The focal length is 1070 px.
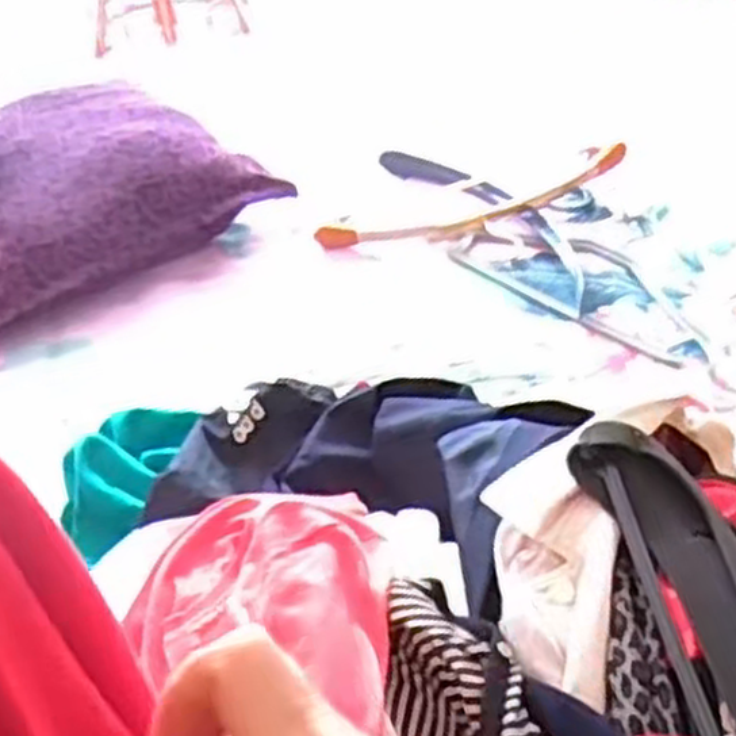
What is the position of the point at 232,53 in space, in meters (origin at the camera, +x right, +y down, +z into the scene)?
(-0.335, -0.773, 2.706)

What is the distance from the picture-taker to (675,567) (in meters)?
0.72

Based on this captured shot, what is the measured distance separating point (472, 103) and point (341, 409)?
6.162 feet

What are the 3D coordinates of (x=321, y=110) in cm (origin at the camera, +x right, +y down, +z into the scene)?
(-11.6, -64.0, 272.3)

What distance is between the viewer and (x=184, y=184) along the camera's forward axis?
1278 millimetres

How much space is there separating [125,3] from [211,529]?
217.1 centimetres

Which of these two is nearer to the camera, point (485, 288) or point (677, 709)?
point (677, 709)

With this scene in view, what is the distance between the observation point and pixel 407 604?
0.76m

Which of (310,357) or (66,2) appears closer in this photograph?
(310,357)

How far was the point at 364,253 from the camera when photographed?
1.28 meters

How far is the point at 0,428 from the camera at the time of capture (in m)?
1.11

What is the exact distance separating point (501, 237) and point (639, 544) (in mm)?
589

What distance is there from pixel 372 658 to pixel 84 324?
26.00 inches

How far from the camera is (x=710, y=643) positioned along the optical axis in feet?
2.24

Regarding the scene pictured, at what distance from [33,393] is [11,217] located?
0.793ft

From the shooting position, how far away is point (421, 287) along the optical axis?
1.23 metres

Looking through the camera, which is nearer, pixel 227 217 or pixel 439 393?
pixel 439 393

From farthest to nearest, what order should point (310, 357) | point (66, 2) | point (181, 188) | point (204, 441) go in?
point (66, 2) → point (181, 188) → point (310, 357) → point (204, 441)

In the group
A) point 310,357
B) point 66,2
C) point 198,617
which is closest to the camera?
point 198,617

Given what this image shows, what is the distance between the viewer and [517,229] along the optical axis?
4.166ft

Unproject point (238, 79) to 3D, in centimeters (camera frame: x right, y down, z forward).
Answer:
(-32.0, -71.5, 272.1)

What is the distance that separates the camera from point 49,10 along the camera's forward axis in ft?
8.78

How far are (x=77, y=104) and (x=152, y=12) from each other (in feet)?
4.47
